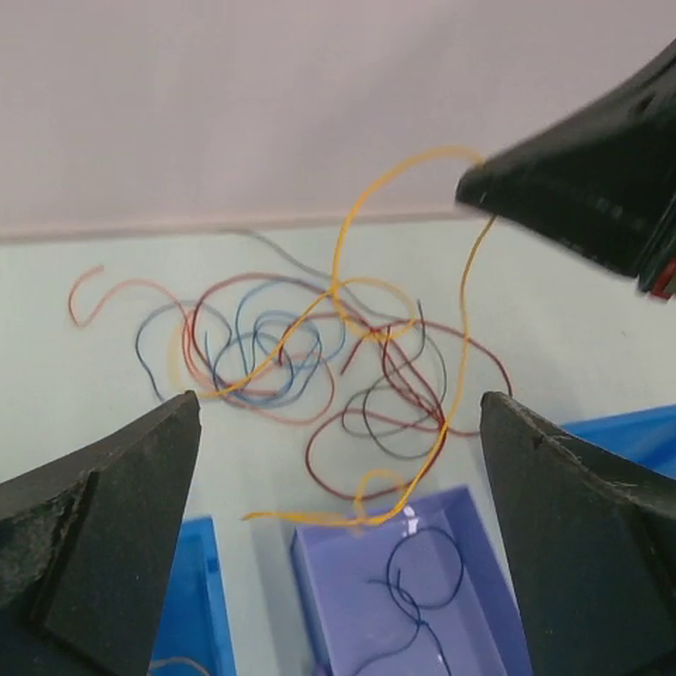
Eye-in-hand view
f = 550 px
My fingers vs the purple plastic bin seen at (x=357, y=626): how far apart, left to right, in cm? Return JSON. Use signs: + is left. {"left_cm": -1.3}
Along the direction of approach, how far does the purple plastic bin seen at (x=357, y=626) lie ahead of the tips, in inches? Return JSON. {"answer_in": 1.4}
